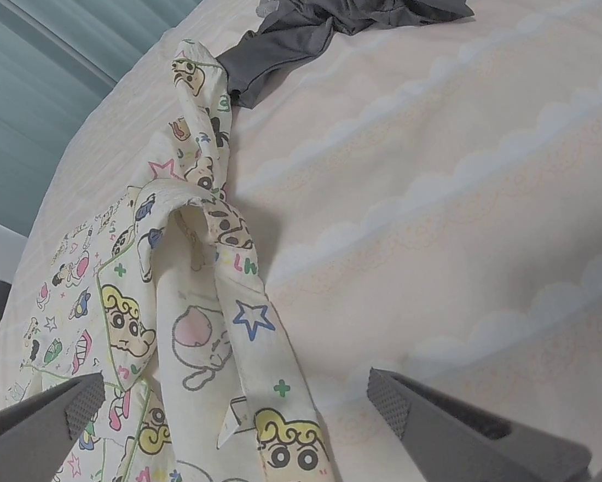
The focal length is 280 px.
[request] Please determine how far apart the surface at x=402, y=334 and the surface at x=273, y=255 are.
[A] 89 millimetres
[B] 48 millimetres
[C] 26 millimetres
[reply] [A] 89 millimetres
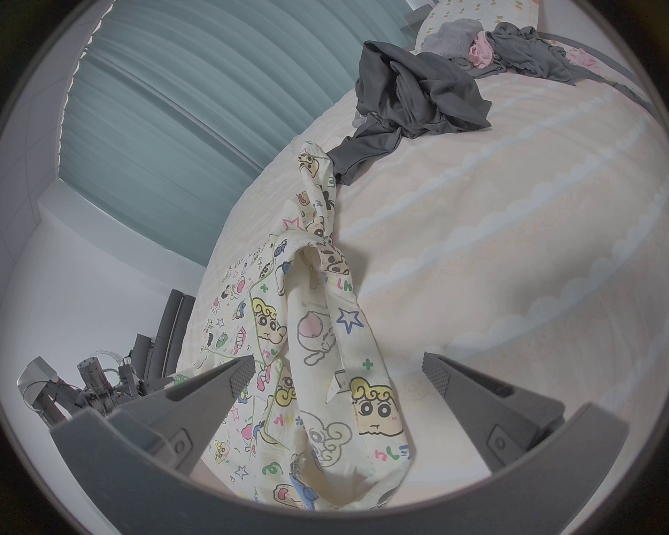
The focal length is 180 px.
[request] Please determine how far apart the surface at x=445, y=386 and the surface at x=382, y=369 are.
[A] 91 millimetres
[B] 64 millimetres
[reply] [B] 64 millimetres
